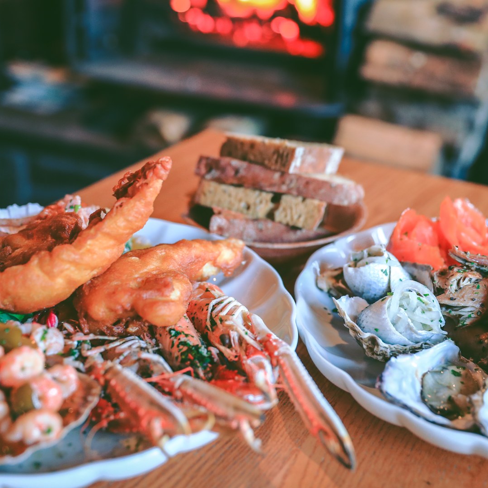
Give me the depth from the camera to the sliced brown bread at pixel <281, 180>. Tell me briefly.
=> Depth: 55.0 cm.
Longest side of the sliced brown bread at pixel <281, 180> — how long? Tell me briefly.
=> Roughly 12.5 cm at its longest.
